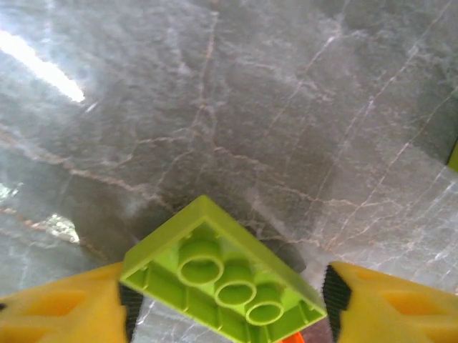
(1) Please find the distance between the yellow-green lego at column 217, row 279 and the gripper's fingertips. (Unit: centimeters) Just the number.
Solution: 1.3
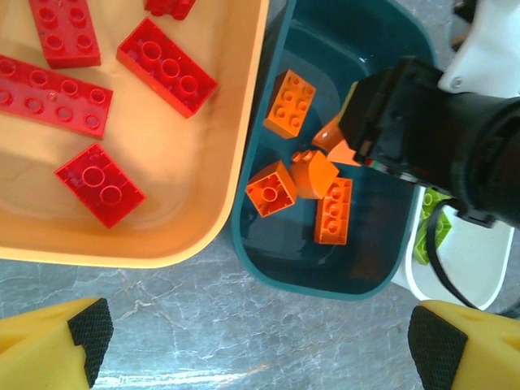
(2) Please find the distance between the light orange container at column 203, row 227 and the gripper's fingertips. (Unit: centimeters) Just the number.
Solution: 11.9
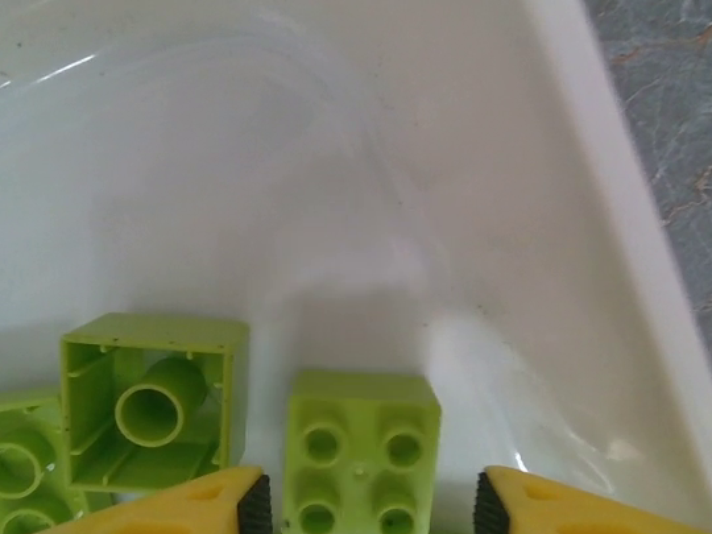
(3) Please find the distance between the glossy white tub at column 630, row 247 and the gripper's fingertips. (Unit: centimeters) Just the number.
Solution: 8.4
